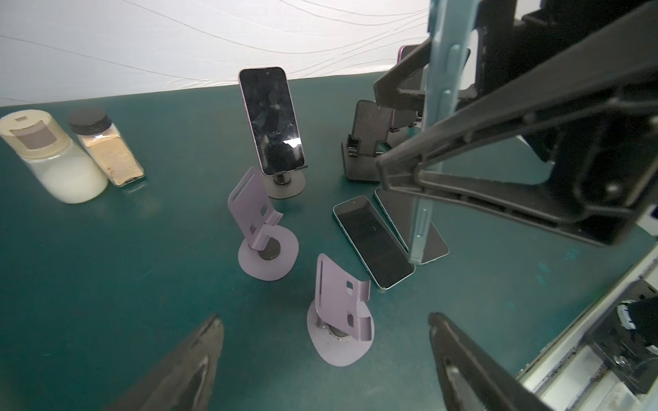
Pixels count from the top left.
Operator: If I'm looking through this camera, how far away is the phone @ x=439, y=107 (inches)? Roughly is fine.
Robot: About 3 in.
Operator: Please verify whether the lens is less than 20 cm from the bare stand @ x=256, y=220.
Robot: Nope.
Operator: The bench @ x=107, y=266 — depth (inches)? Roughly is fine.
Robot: About 12 in.
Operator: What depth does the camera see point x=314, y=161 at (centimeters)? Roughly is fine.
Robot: About 47 cm.
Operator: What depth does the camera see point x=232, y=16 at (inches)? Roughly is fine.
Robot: About 20 in.
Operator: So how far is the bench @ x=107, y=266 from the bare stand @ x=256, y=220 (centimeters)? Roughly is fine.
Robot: About 21 cm.
